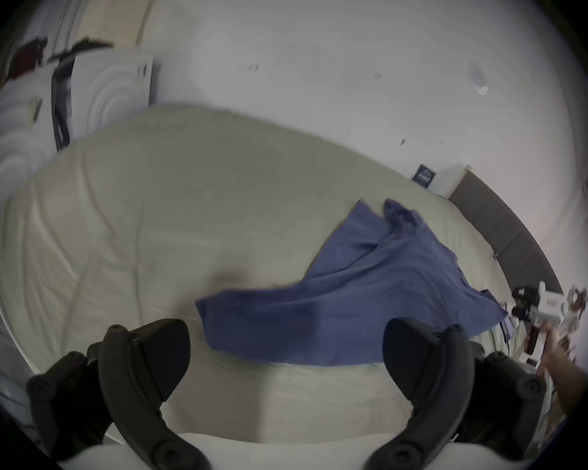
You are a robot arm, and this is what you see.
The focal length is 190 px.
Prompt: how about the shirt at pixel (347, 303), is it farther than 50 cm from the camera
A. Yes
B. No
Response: B

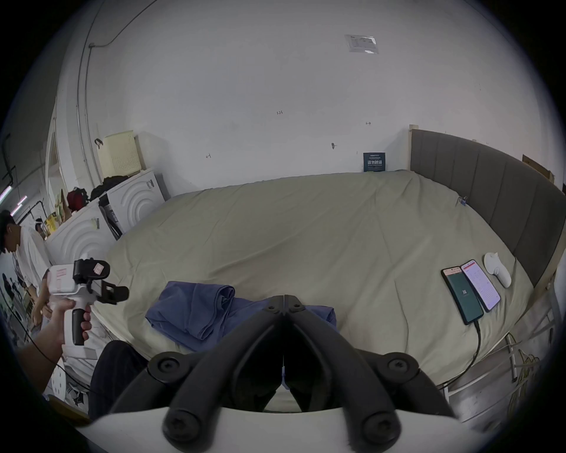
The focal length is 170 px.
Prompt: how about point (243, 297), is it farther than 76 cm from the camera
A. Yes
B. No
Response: B

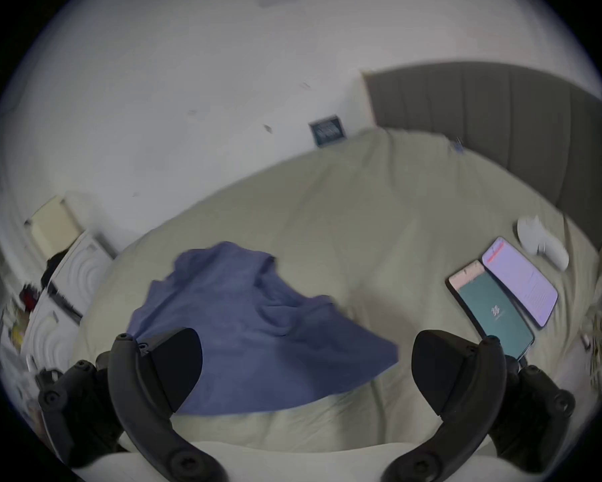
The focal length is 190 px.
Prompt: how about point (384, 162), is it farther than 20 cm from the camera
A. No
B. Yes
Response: B

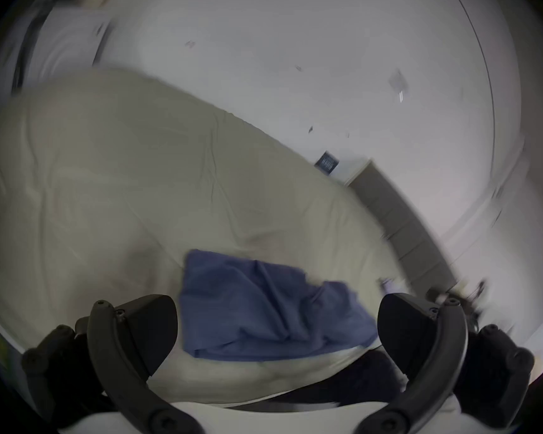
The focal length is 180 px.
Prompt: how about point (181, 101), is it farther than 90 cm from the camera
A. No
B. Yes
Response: A

